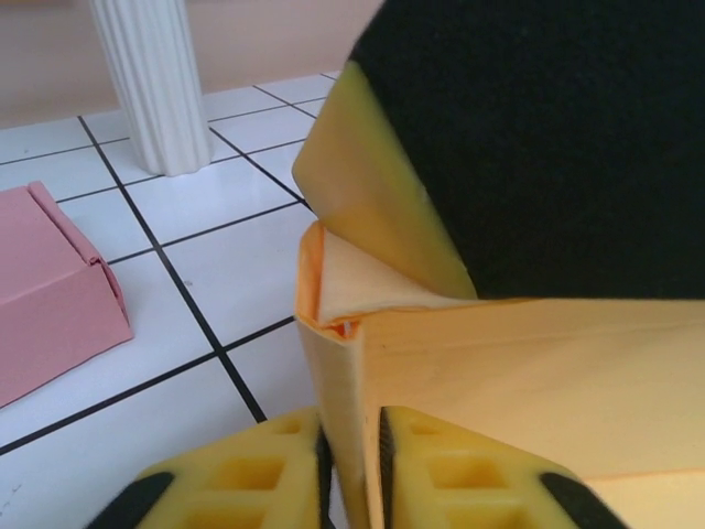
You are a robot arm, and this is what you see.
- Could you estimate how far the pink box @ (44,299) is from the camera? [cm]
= 16.7
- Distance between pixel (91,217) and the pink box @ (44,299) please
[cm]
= 14.0
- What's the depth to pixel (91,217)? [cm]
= 28.8
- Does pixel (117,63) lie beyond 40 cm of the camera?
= No
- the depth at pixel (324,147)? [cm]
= 6.7
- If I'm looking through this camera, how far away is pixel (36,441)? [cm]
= 15.9
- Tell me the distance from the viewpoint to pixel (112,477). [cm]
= 14.8
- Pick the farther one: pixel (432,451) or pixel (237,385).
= pixel (237,385)
